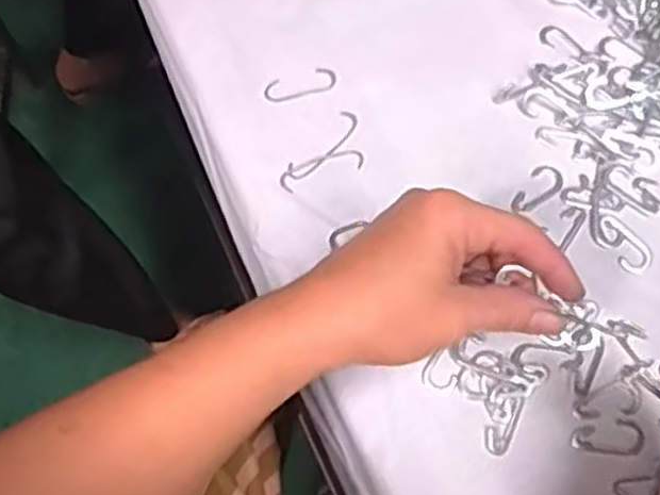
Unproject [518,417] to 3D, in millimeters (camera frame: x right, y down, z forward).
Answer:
(98, 87, 437)

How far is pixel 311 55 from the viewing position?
1.649 feet

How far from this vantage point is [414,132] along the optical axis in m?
0.487

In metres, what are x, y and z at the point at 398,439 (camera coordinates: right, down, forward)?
(0.035, 0.096, 0.430)

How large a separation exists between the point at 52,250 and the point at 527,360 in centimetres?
65.4

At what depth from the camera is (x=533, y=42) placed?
50.9cm

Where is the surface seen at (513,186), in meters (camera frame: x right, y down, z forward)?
(0.107, -0.037, 0.479)

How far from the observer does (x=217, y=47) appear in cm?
49.9

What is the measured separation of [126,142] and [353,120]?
33.30 inches

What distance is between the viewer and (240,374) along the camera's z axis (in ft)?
1.090

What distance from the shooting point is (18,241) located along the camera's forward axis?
91.3 centimetres

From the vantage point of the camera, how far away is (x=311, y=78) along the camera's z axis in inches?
19.58

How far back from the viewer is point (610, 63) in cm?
50.3

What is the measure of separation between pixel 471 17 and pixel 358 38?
0.074 meters

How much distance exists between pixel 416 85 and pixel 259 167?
11.1 cm

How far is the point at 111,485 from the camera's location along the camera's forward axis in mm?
328
